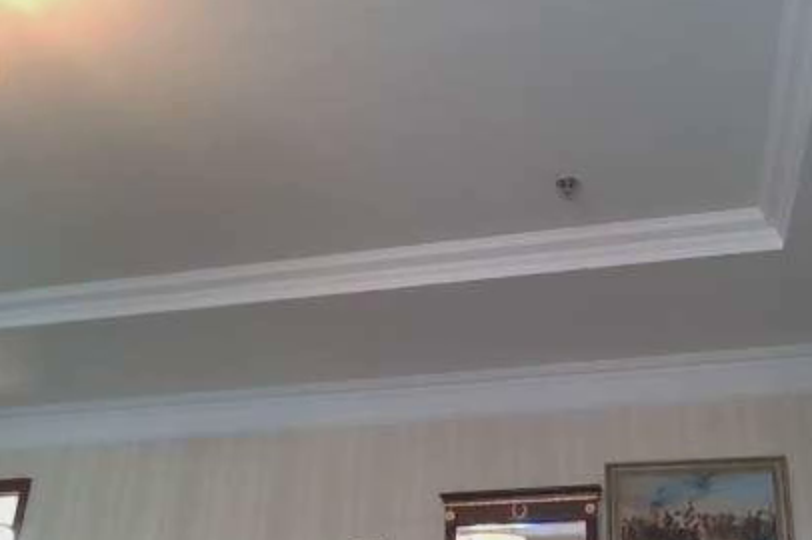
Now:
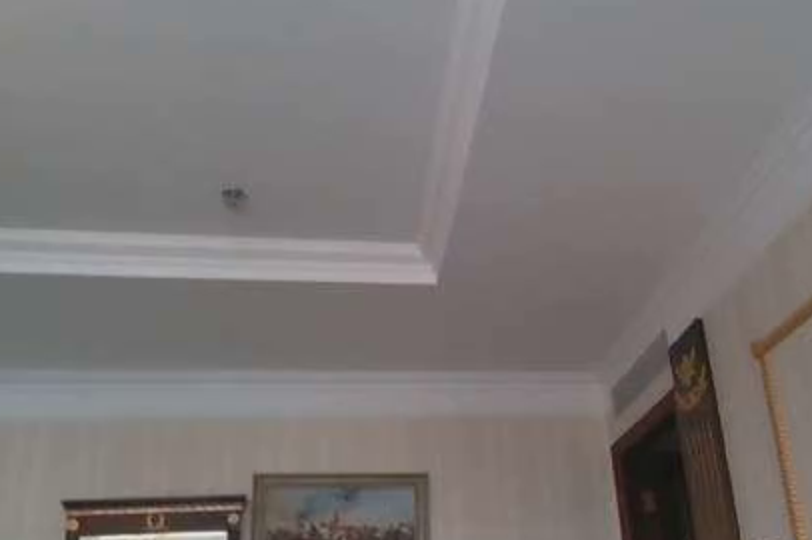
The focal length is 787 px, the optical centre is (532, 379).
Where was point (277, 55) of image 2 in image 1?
[602, 26]
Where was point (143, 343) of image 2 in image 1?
[496, 342]
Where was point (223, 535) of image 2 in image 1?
[581, 523]
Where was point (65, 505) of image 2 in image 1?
[442, 497]
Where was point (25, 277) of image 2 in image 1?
[395, 291]
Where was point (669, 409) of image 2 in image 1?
out of view
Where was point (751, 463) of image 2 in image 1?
out of view
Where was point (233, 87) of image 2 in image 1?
[561, 71]
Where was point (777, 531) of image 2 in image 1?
out of view
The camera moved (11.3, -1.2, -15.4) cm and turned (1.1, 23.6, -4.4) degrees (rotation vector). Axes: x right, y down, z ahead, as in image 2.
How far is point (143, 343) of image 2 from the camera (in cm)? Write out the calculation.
Match in image 1: (496, 342)
Lens distortion: small
With the camera's turn undone = (496, 342) rotated by (-1.1, -23.6, 4.4) degrees = (148, 338)
Shift in x = 148 - 143 = 5 px, too small to triangulate
Depth ≈ 342.3 cm
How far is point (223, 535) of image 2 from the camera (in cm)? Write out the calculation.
Match in image 1: (581, 523)
Lens distortion: small
With the camera's turn undone = (581, 523) rotated by (-1.1, -23.6, 4.4) degrees = (232, 539)
Shift in x = 232 - 223 = 9 px, too small to triangulate
Depth ≈ 351.4 cm
